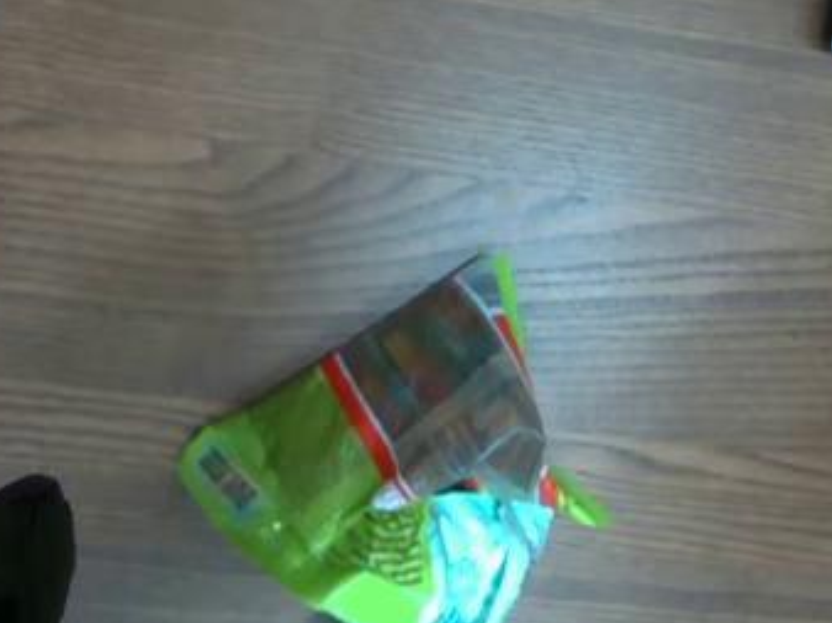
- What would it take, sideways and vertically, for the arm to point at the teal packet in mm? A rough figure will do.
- 2 mm right and 189 mm down
